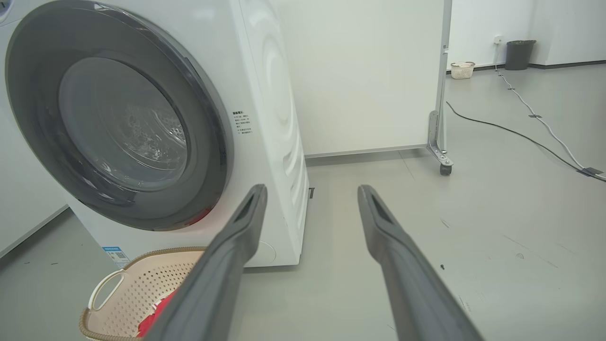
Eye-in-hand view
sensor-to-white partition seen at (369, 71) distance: 87.3 centimeters
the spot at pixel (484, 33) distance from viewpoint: 221.5 centimeters
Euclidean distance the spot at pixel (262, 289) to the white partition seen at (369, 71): 80.1 centimeters
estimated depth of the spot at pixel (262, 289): 59.6 centimeters
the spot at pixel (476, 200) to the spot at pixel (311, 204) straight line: 55.0 centimeters
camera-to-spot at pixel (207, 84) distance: 37.9 centimeters
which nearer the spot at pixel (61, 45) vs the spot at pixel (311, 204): the spot at pixel (61, 45)
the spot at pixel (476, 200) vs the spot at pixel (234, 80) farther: the spot at pixel (476, 200)
